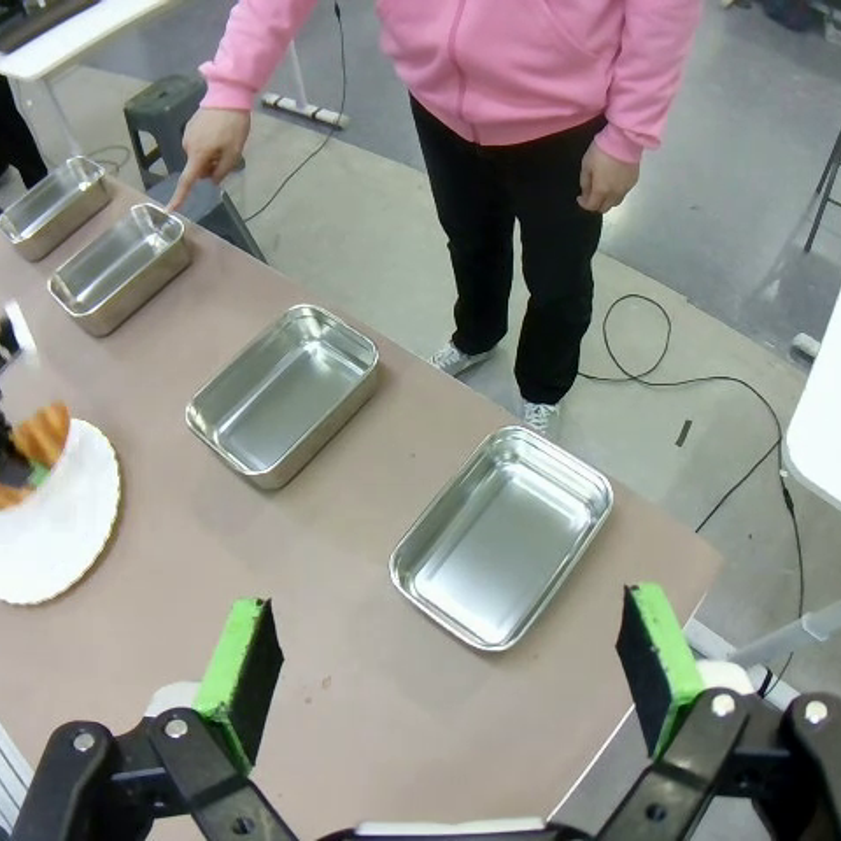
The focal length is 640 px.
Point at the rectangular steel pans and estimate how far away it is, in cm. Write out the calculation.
Position in the image: (500, 535)
Edge pixels: (437, 622), (565, 451)
Span in pixels = √((565 − 437)² + (622 − 451)²) = 214 px
True span ≈ 19.0 cm
Depth = focal length × true span ÷ span in pixels = 640 × 19.0 ÷ 214 = 56.8 cm
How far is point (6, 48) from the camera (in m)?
1.348
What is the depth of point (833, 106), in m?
2.071
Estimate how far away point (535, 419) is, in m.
1.447
